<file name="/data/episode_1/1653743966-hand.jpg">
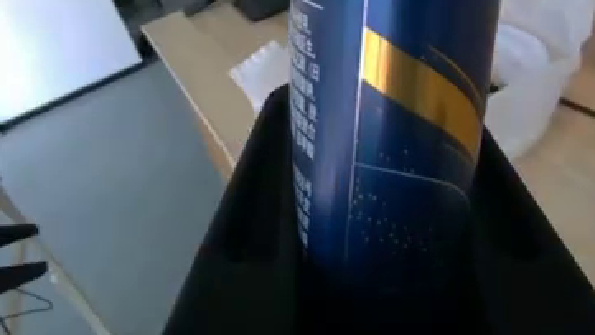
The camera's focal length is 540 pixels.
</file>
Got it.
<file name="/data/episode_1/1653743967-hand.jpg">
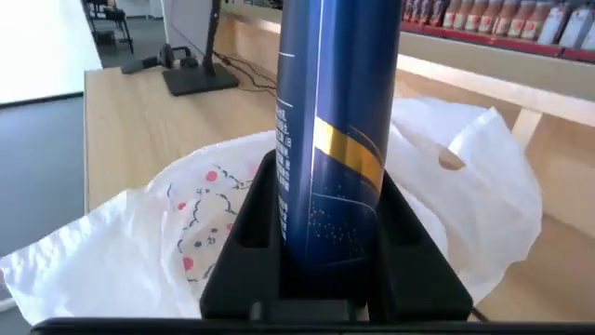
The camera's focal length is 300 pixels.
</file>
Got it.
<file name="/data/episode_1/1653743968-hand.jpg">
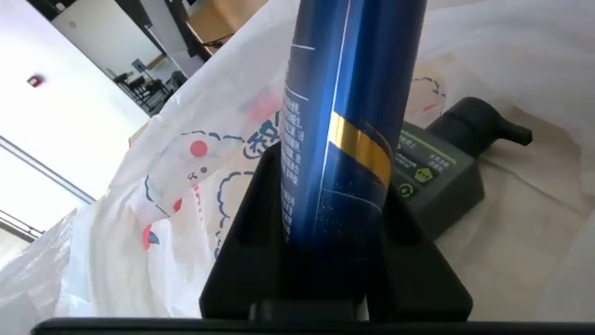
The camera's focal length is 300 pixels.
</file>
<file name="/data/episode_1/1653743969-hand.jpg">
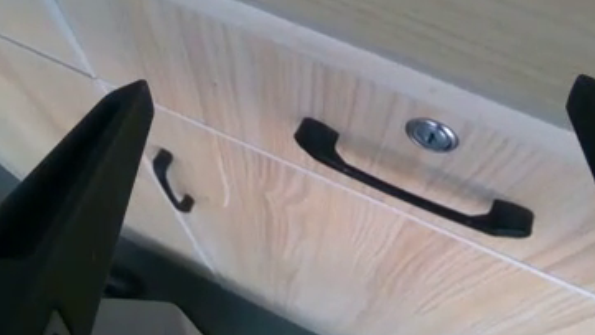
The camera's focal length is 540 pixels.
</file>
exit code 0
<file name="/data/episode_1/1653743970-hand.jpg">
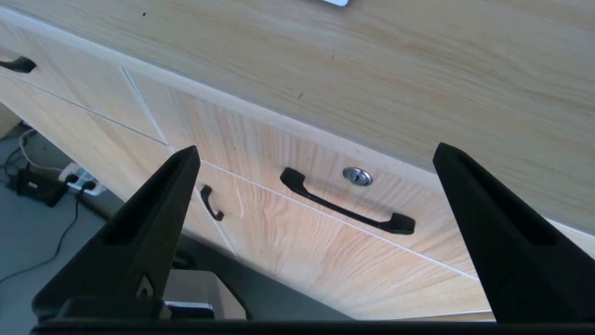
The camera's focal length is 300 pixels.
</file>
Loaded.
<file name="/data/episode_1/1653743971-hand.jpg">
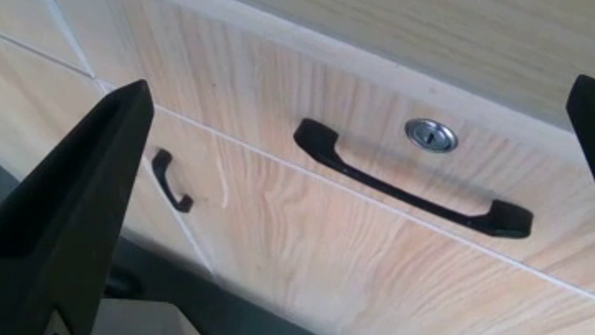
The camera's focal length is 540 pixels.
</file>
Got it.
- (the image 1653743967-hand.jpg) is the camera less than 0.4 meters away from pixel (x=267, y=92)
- No
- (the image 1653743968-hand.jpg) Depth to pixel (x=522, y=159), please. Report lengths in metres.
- About 0.162 meters
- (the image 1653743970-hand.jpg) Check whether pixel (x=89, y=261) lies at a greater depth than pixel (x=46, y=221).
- No
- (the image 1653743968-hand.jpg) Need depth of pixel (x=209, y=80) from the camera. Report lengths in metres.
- About 0.162 meters
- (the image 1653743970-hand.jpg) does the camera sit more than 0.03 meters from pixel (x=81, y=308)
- Yes
